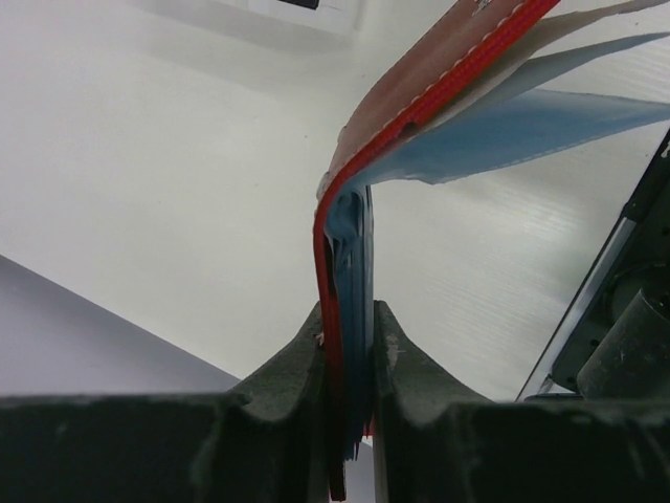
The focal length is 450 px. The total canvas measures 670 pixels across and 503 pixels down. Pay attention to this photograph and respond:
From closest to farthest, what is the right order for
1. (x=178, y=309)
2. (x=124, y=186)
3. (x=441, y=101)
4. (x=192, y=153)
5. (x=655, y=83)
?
1. (x=441, y=101)
2. (x=655, y=83)
3. (x=192, y=153)
4. (x=124, y=186)
5. (x=178, y=309)

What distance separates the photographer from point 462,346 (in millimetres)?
403

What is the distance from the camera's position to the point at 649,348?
0.214 metres

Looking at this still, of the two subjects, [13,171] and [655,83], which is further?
[13,171]

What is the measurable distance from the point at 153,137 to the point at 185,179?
2.04 inches

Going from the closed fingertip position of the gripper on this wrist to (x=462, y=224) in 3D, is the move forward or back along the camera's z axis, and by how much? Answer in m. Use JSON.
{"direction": "forward", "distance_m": 0.216}

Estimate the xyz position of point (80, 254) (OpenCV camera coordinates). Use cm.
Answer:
(-30.5, 0.3, 55.7)

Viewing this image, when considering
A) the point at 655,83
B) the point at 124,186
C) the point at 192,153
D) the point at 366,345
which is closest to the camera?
the point at 366,345

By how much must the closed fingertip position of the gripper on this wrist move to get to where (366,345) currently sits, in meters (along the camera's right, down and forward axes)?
(0.001, 0.002, -0.050)

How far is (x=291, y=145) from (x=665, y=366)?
31.3 cm

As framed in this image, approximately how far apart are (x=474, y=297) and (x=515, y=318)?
3.8 cm

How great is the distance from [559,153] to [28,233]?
23.85 inches

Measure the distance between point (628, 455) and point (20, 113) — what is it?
2.077 feet

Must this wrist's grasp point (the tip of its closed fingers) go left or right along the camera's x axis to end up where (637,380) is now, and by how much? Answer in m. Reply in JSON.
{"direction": "right", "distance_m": 0.146}

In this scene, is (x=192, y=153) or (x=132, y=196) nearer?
(x=192, y=153)

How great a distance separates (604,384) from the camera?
23.5cm

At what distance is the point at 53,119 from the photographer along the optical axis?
0.500 meters

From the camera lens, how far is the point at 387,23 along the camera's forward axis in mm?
336

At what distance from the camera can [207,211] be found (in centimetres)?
46.1

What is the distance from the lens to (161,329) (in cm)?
54.9

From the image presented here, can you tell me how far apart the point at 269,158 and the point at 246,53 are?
0.089m

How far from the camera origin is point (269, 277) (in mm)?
459

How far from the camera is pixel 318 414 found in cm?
7.8

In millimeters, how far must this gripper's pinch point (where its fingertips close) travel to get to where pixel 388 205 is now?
245

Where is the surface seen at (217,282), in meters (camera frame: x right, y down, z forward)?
(-0.125, 0.033, 0.488)

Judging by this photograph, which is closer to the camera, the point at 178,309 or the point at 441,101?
the point at 441,101

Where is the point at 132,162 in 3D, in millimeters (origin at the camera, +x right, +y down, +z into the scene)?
(-209, -91, 478)
